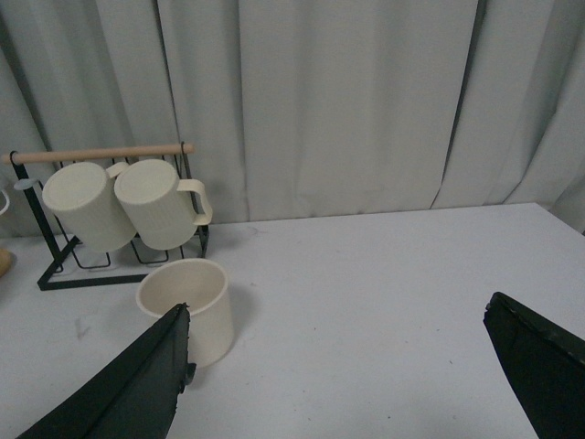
Seen from the camera, the surface at (79, 311) lies at a depth of 473 mm.
Judging by eye, the surface at (336, 373) is 381 mm from the camera.
From the viewpoint of this photo, the surface at (515, 336) is 88 mm away.
The surface at (433, 82) is at a depth of 526 mm.
The surface at (247, 119) is at a depth of 530 mm.
In this image, the depth of the surface at (87, 91) is roughly 494 mm.
